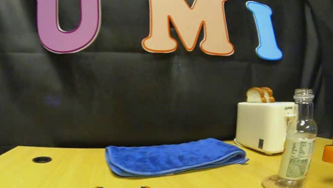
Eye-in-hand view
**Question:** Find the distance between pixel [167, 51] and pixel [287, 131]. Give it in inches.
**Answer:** 18.8 inches.

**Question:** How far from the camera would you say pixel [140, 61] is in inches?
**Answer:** 25.5 inches.

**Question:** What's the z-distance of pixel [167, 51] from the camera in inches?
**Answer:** 26.1 inches.

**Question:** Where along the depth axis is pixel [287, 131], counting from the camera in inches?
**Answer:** 12.2 inches.

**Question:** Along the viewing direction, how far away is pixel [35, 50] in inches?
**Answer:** 21.5 inches.

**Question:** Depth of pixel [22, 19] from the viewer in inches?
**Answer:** 20.5 inches.

